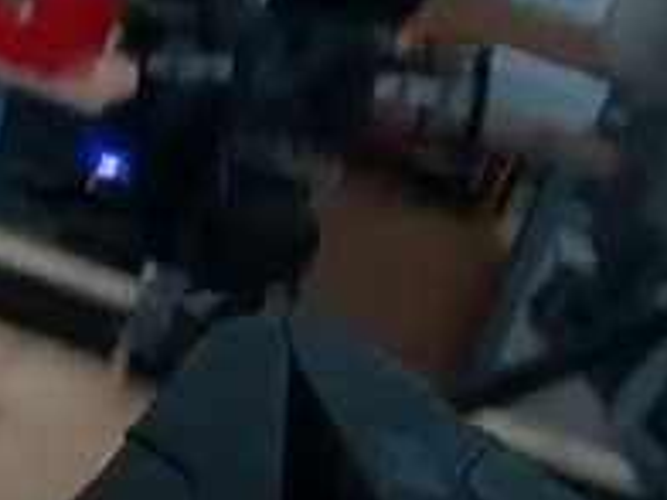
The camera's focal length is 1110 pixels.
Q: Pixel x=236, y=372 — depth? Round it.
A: Relative to the camera, pixel x=236, y=372 sits at a depth of 9 cm.
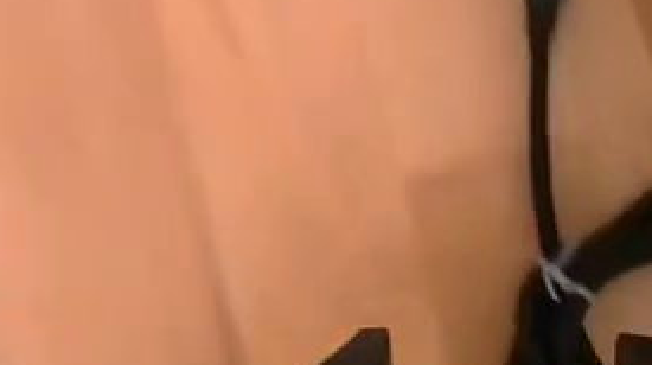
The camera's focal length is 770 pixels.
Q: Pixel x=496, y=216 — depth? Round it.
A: Relative to the camera, pixel x=496, y=216 sits at a depth of 18 cm.
